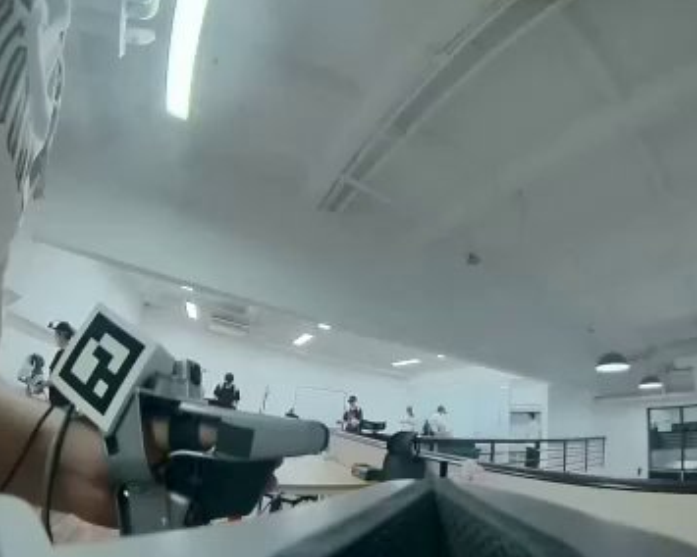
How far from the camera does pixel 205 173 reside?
3.18 metres

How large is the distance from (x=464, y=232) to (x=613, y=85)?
2369 millimetres

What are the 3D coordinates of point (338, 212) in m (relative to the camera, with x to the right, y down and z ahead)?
(-0.127, -0.780, 3.606)

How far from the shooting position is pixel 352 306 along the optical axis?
3396 millimetres

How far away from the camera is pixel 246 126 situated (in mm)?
2804

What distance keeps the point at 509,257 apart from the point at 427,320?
5.060 ft

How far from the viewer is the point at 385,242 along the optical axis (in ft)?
12.26

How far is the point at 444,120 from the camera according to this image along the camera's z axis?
95.18 inches

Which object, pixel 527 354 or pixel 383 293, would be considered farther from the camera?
pixel 527 354

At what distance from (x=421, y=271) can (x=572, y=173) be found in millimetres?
2150

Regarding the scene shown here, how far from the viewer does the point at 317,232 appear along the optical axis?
3.45m

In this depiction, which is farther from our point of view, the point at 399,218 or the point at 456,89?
the point at 399,218

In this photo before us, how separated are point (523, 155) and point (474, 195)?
716mm

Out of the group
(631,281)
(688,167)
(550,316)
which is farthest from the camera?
(550,316)

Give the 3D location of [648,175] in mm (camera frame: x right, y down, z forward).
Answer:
(2861, -1222, 1966)

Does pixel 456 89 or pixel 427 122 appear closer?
pixel 456 89

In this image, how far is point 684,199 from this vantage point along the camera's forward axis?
6.256 feet

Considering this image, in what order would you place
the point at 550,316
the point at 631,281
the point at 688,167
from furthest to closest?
the point at 550,316 > the point at 631,281 > the point at 688,167

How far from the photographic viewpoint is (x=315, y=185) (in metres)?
3.20

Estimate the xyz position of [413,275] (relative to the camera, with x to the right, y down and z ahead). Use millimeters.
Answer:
(825, -50, 3769)

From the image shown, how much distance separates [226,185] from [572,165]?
353.0 centimetres

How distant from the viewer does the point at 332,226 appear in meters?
3.54

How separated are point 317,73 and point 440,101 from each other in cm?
98.7
